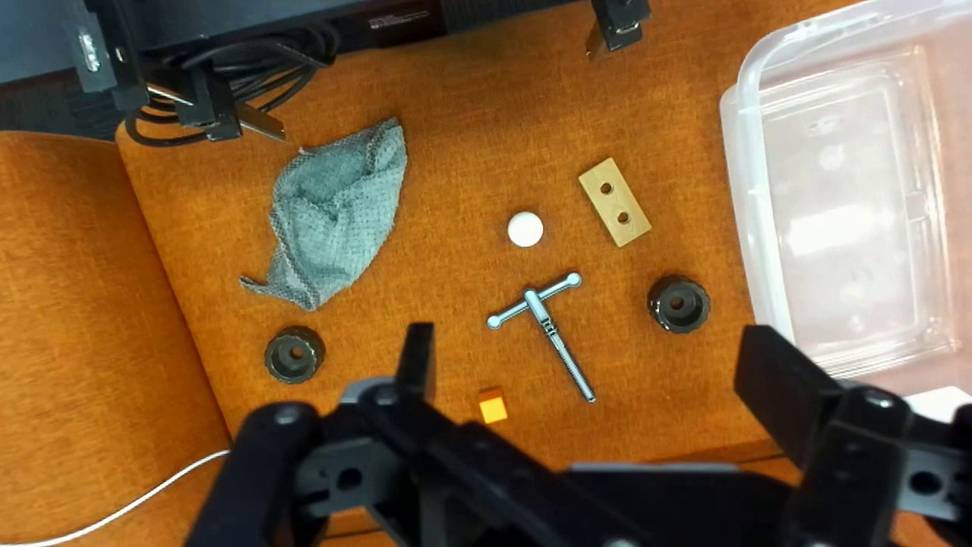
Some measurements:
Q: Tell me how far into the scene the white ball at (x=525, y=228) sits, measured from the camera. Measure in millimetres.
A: roughly 562 millimetres
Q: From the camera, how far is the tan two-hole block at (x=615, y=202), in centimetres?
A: roughly 56.2 centimetres
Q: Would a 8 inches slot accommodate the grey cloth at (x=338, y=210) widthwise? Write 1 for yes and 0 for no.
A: 1
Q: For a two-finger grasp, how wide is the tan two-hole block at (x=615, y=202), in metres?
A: roughly 0.040 metres
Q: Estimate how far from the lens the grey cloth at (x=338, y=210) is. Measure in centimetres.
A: roughly 56.7 centimetres
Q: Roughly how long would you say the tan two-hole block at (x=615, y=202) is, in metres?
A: roughly 0.085 metres
